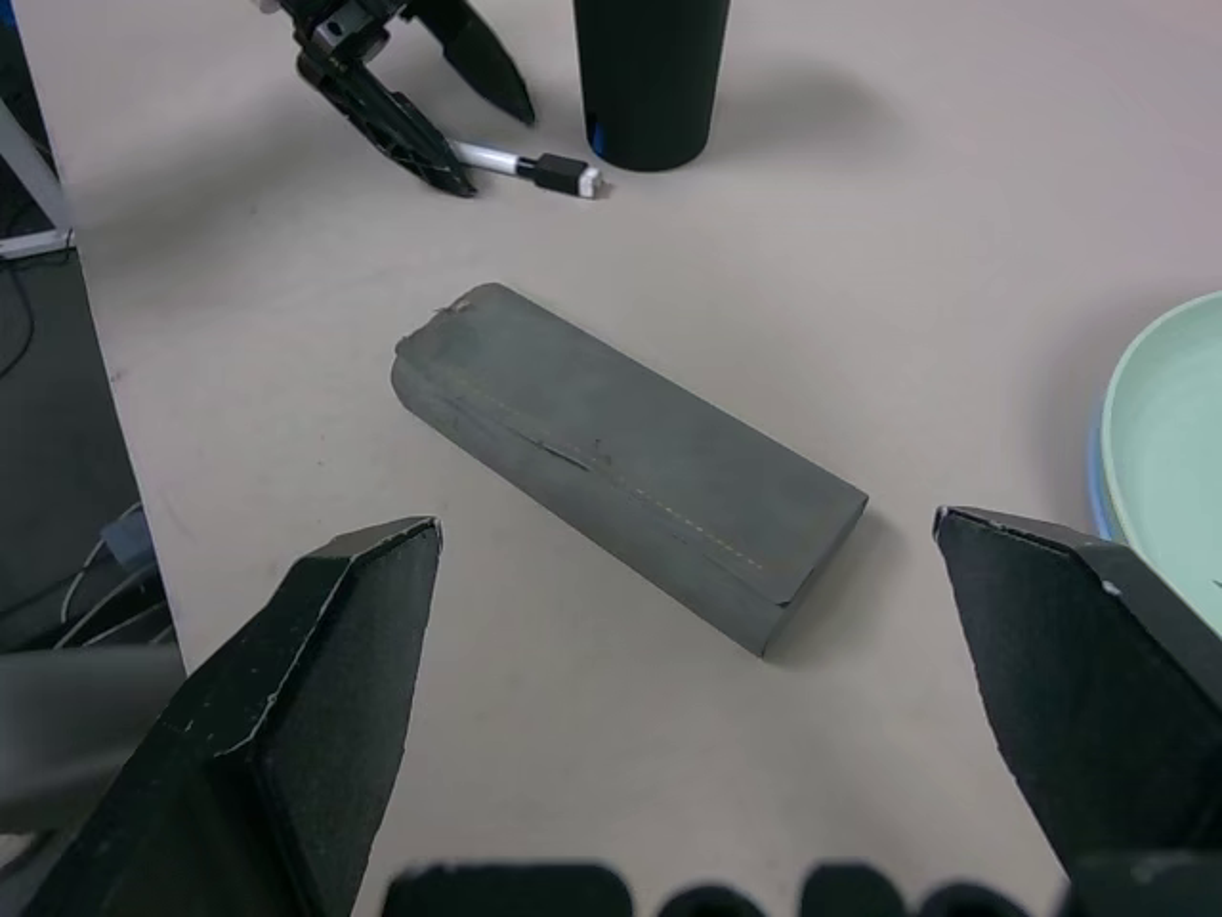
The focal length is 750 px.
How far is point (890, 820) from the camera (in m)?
0.19
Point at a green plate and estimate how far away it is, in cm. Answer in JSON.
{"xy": [1159, 438], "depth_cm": 25.0}
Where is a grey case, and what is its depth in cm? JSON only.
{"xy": [722, 516], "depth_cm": 21.5}
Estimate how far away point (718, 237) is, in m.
0.32
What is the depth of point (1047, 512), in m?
0.24
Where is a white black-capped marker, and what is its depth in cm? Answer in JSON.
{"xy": [558, 172], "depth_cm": 33.2}
